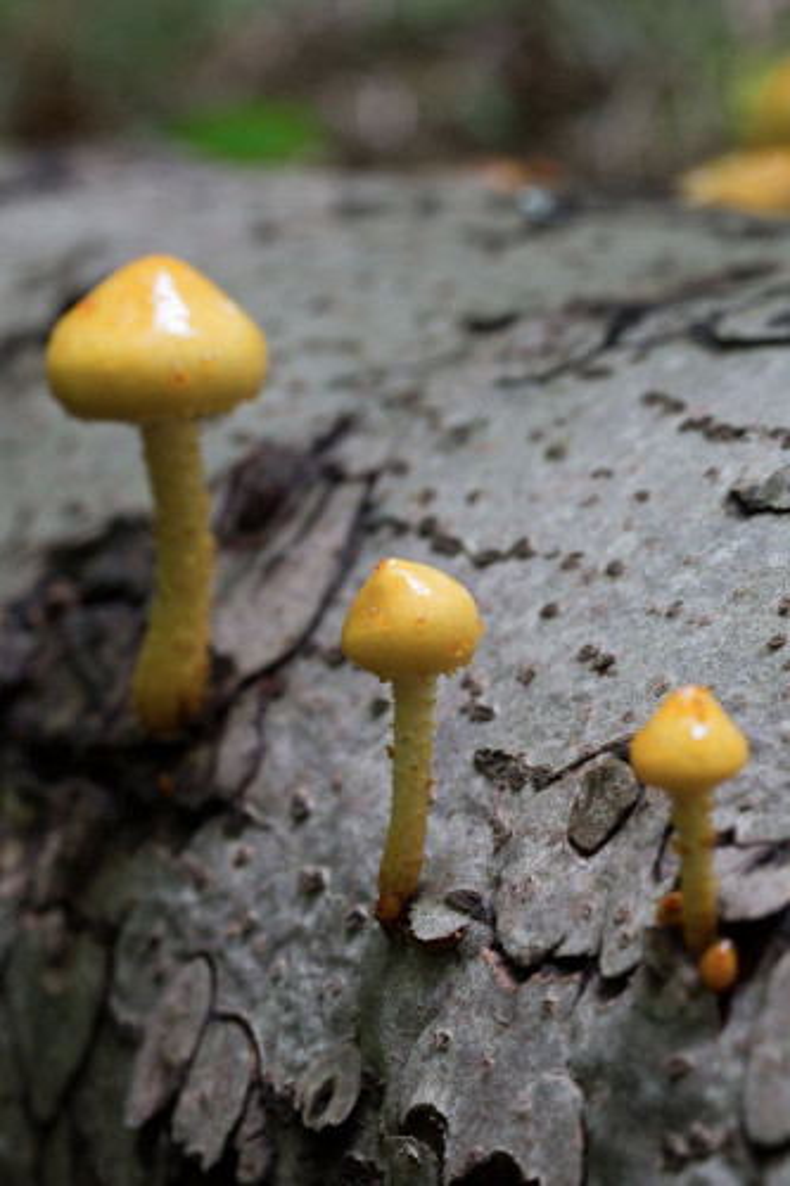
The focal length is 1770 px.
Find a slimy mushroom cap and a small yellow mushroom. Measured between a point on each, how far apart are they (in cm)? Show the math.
Slimy mushroom cap: at (155, 347), depth ≈ 15.1 cm
Small yellow mushroom: at (162, 390), depth ≈ 15.1 cm
Offset across the image ≈ 0.4 cm
Depth offset = 15.1 − 15.1 = 0.0 cm
Straight-line distance = √(offset across the image² + depth offset²) = √(0.4² + 0.0²) = 0.4 cm
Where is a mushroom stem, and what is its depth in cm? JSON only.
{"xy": [176, 579], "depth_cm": 17.2}
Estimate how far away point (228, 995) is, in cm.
15.4
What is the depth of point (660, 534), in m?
0.152
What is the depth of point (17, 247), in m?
0.256
